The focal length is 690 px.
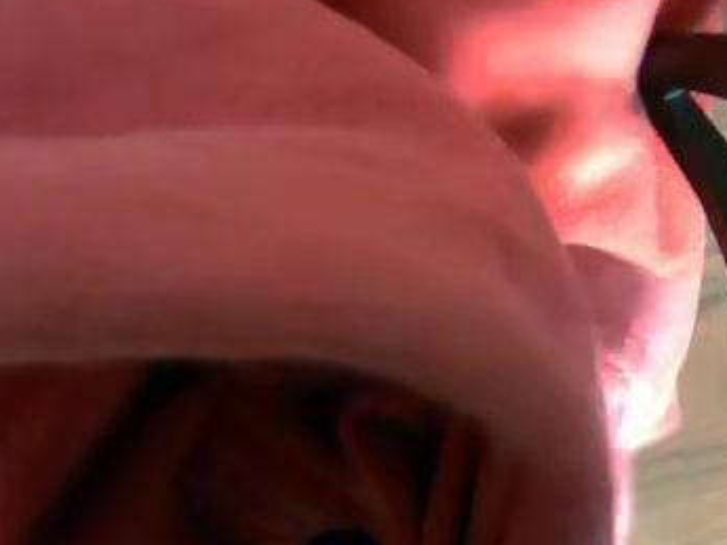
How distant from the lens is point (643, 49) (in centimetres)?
13.9

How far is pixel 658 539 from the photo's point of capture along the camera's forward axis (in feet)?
0.883

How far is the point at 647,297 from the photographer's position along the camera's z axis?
0.167 m

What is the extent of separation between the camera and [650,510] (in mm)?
258

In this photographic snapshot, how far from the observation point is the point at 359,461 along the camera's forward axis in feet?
0.271

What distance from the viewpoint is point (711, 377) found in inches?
8.99

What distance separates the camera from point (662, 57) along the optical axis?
13.5cm
